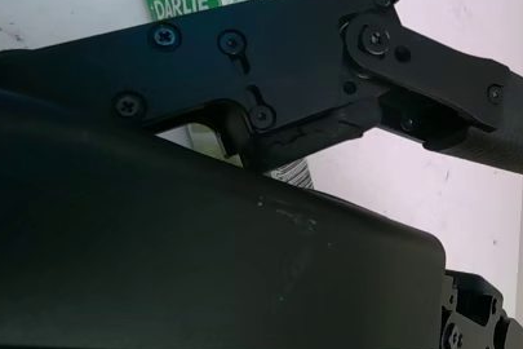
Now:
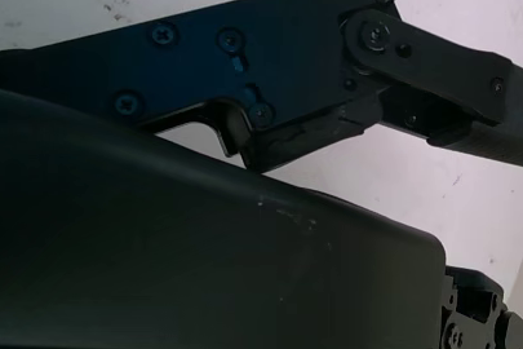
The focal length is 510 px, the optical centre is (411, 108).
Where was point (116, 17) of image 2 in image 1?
hidden
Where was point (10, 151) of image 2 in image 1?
on the gripper
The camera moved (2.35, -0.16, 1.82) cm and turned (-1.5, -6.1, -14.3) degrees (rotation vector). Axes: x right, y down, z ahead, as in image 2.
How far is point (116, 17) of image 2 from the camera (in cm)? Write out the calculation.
Match in image 1: hidden, so can't triangulate
Depth by eye: about 17.7 cm
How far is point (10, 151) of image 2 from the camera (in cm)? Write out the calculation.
Match in image 1: it moves with the camera, so can't triangulate
Depth by eye: about 4.8 cm
